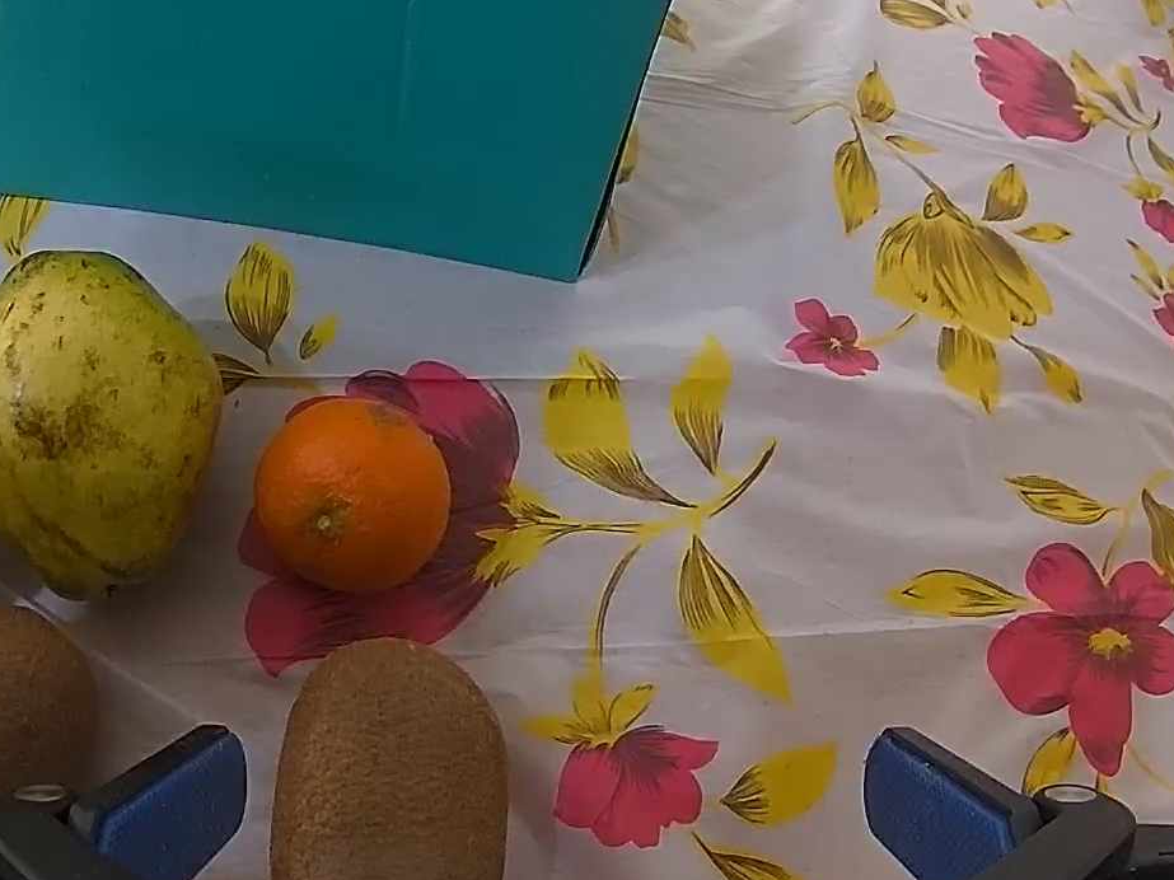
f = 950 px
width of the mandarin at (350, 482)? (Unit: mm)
40 mm.
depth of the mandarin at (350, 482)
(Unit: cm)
18.3 cm.
